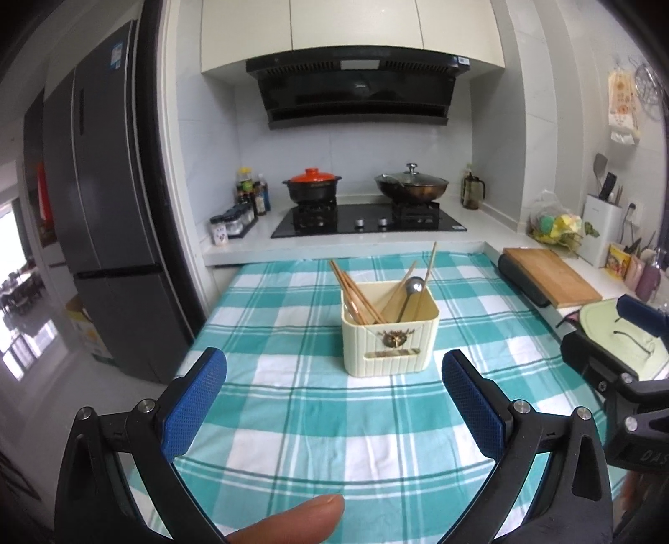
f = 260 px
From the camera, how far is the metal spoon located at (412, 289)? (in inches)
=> ~18.3 in
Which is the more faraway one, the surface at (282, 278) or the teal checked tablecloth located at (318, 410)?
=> the surface at (282, 278)
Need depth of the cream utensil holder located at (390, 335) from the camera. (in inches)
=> ~15.1 in
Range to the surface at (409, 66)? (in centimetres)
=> ~75.6 cm
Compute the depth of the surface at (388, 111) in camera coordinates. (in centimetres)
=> ~100.5 cm
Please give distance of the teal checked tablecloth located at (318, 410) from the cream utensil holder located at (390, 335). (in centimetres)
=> ~17.0 cm
